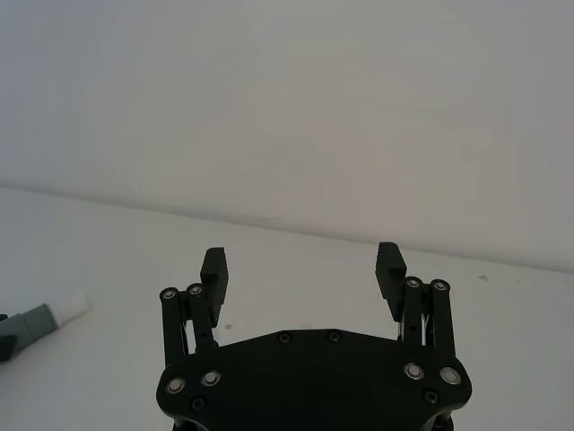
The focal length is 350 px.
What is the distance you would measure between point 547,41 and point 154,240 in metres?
0.441

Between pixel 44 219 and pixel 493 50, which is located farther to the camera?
pixel 44 219

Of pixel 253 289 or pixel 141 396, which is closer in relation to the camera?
pixel 141 396

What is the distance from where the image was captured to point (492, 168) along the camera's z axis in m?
0.368

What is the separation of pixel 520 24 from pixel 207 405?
379 millimetres

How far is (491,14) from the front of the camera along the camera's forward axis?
309 millimetres

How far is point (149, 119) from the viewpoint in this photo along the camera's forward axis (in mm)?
465

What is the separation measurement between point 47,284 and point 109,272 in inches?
2.24

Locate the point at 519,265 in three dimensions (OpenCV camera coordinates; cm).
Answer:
(26.9, 5.8, 40.7)

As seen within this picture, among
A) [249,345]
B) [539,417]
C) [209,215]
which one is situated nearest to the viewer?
[249,345]

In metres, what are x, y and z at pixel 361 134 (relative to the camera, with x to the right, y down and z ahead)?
(0.080, -0.089, 0.387)

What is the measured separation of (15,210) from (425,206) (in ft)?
1.728

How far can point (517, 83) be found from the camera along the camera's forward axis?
32.8 cm

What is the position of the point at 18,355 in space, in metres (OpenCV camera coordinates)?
(-0.214, 0.111, 0.277)

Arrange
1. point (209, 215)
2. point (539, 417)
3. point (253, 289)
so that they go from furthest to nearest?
point (209, 215), point (253, 289), point (539, 417)

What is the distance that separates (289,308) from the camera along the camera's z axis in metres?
0.328

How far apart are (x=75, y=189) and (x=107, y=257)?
0.247 m

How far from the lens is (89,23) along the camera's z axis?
0.427m

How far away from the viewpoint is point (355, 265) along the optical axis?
38.7 cm

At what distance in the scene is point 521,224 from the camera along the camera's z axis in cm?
38.8

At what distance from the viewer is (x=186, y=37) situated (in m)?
0.394

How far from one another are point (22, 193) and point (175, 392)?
56.4cm
